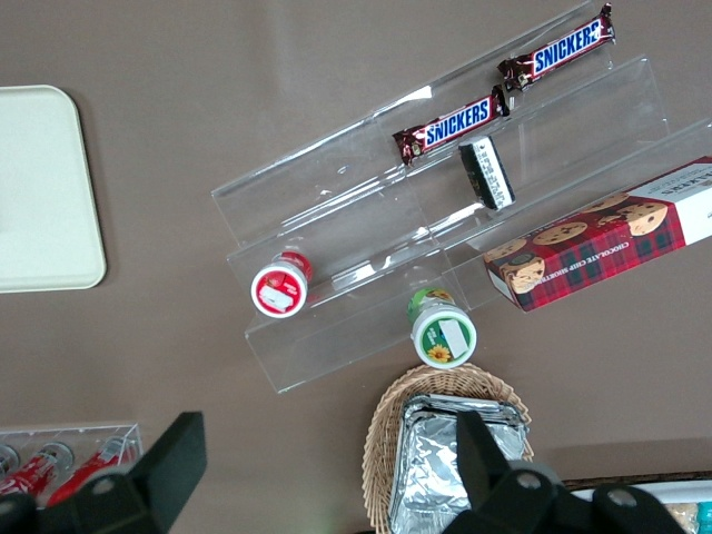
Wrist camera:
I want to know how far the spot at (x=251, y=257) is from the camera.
approx. 56.6 cm

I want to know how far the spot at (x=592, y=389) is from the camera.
approx. 63.2 cm

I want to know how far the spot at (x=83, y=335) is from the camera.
approx. 61.5 cm

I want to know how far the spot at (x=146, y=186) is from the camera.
approx. 56.2 cm

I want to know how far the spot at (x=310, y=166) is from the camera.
approx. 55.0 cm

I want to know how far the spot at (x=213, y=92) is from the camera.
approx. 53.6 cm

